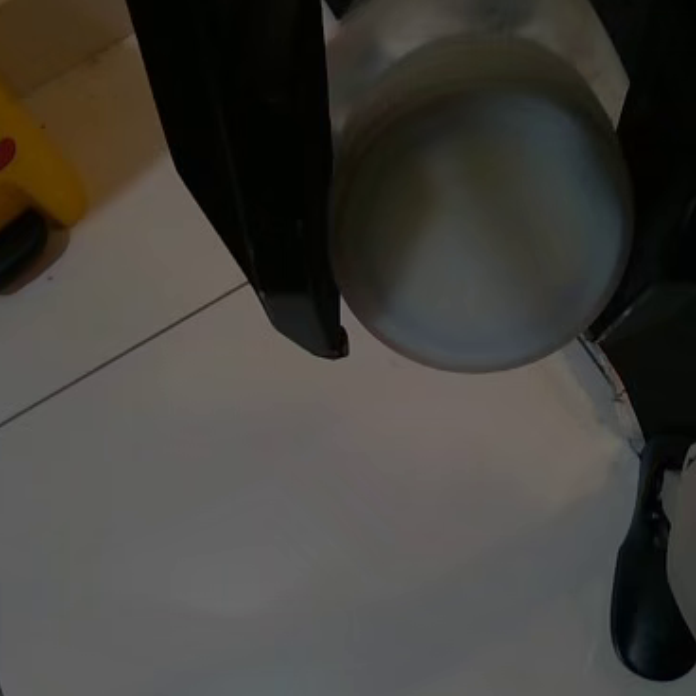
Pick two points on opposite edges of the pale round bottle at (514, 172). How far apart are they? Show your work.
True size ≈ 3.3 cm
Opposite edges: (334, 176), (627, 171)
Apparent size = √((627 - 334)² + (176 - 171)²) = 293 px
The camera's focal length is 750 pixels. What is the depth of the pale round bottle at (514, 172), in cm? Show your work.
Distance = focal length × true size / apparent size = 750 × 3.3 / 293 = 8.4 cm
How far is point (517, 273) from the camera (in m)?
0.090
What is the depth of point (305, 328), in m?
0.094
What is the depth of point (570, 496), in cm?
58.9
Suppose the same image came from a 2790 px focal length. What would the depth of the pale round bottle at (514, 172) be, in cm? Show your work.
Distance = focal length × true size / apparent size = 2790 × 3.3 / 293 = 31.4 cm
